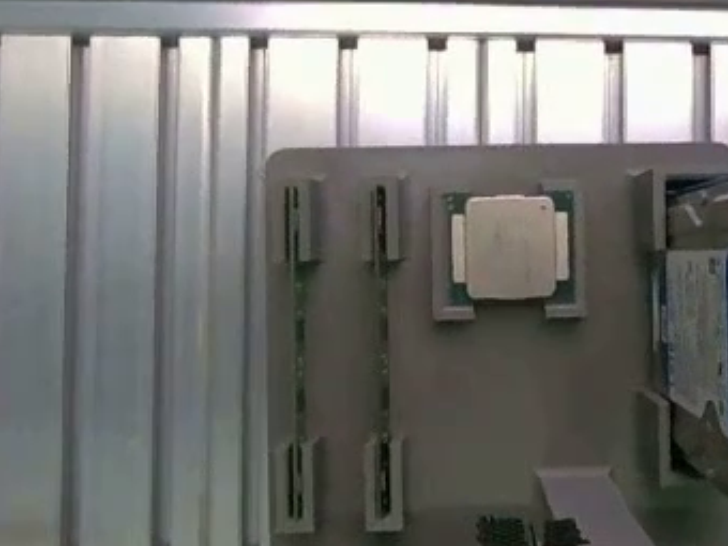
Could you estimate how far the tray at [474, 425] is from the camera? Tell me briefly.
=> Maybe 0.365 meters.
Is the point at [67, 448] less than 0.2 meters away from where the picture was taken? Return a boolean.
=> False
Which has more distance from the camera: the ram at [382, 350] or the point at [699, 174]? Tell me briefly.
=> Farther: the ram at [382, 350]
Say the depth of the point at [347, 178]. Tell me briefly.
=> I'd say 0.371 meters.
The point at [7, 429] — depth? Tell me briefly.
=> About 0.401 meters.
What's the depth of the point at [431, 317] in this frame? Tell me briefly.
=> Close to 0.366 meters.
